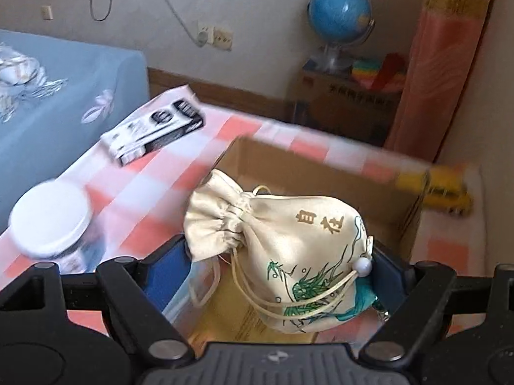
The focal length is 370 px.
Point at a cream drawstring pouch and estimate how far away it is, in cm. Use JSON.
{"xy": [299, 253], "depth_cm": 12.9}
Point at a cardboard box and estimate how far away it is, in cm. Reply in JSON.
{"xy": [333, 104], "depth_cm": 114.7}
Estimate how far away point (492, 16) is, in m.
0.67
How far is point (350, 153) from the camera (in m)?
0.54
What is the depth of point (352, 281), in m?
0.12
